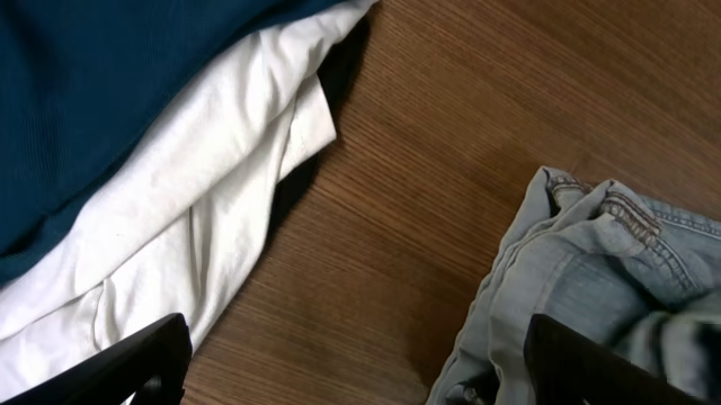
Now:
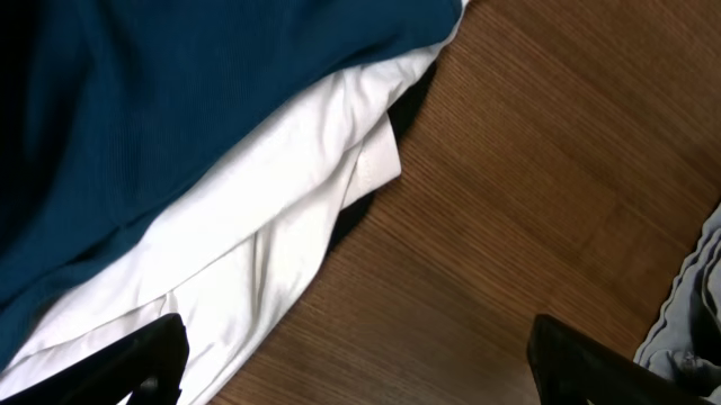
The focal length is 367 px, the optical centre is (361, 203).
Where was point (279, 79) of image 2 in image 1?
[186, 44]
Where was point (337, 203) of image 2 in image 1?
[272, 173]
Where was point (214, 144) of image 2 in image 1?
[130, 120]
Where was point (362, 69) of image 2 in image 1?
[280, 29]
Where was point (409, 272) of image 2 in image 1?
[364, 243]
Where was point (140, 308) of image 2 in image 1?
[79, 298]
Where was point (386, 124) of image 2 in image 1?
[316, 86]
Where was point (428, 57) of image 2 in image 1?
[355, 13]
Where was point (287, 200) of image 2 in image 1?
[216, 173]
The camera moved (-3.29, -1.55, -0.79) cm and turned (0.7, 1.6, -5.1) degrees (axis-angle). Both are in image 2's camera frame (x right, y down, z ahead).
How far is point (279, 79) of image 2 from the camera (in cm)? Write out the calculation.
Same point in image 1: (186, 44)
Lens distortion: small
With the camera's turn undone = (186, 44) rotated by (-0.7, -1.6, 5.1) degrees = (189, 32)
Shift in x = 189 - 279 = -90 px
Pixels from centre = 189 - 361 = -172 px
Depth = (focal length * move right - pixels from centre * move ahead) / shift = (367 * (-3.29) - (-172) * (-0.79)) / (-90) = (-1207.43 - 135.88) / (-90) = -1343.31 / (-90) = 14.9 cm
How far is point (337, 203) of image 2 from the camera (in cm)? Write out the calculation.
Same point in image 1: (272, 173)
Lens distortion: small
With the camera's turn undone = (272, 173) rotated by (-0.7, -1.6, 5.1) degrees = (264, 169)
Shift in x = 264 - 337 = -73 px
Pixels from centre = 264 - 361 = -97 px
Depth = (focal length * move right - pixels from centre * move ahead) / shift = (367 * (-3.29) - (-97) * (-0.79)) / (-73) = (-1207.43 - 76.63) / (-73) = -1284.06 / (-73) = 17.6 cm
